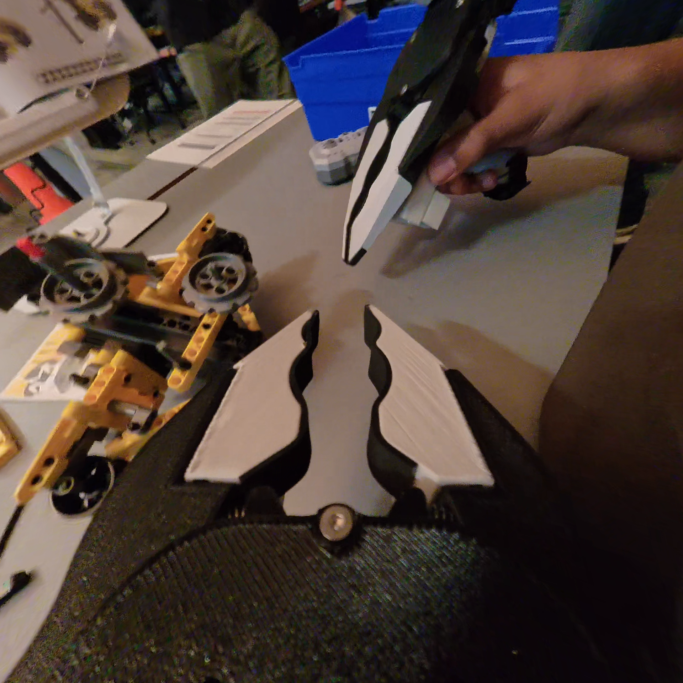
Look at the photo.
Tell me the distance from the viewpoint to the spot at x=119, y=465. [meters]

0.160

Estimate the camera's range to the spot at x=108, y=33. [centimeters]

30.6

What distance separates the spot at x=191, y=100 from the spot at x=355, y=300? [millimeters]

5047

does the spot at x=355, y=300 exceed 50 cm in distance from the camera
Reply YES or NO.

NO.

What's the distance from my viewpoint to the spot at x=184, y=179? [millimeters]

477

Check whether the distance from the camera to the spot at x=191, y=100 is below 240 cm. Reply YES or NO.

NO.

